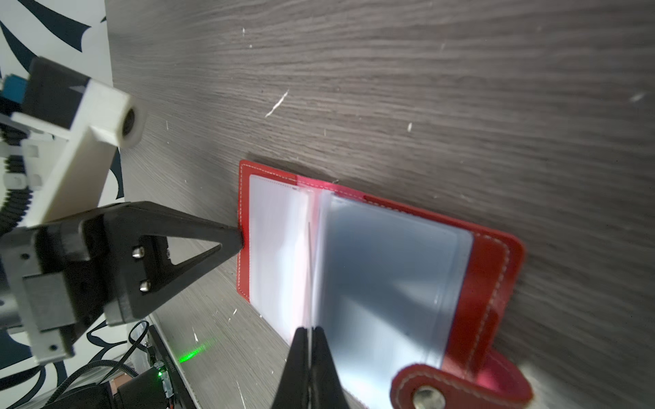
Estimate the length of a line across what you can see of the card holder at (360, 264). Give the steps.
Physical size ≈ 16.3 cm
Opposite edges: (237, 262), (493, 336)
Size in the image = √((493 - 237)² + (336 - 262)²) = 266 px
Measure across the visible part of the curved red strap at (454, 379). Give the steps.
Physical size ≈ 4.4 cm
Opposite edges: (393, 379), (525, 379)
Size in the image = 525 - 393 = 132 px
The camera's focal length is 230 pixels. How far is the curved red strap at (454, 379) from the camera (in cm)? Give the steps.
Distance = focal length × physical size / size in the image = 230 × 4.4 / 132 = 7.7 cm
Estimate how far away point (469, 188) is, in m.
0.082
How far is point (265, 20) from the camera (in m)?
0.135
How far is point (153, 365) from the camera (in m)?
0.387
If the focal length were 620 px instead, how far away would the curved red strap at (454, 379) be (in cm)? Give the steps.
Distance = focal length × physical size / size in the image = 620 × 4.4 / 132 = 20.7 cm
